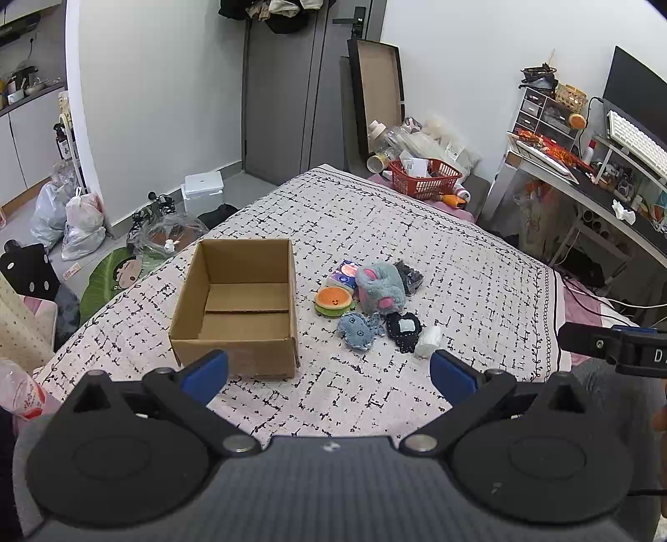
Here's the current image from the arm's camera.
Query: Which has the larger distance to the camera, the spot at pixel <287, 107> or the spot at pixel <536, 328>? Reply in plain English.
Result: The spot at pixel <287, 107> lies farther out.
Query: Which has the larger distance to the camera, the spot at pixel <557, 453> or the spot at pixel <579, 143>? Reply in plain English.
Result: The spot at pixel <579, 143> lies farther out.
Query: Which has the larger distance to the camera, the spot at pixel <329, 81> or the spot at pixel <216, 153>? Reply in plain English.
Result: The spot at pixel <216, 153> lies farther out.
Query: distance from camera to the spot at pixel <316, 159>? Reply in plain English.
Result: 1.50 m, roughly.
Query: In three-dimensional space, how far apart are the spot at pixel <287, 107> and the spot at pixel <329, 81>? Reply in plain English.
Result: I get 0.29 m.
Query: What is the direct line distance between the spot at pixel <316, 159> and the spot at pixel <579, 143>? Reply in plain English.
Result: It comes to 1.21 m.
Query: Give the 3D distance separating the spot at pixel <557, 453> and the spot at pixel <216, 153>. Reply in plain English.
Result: Somewhere around 1.83 m.
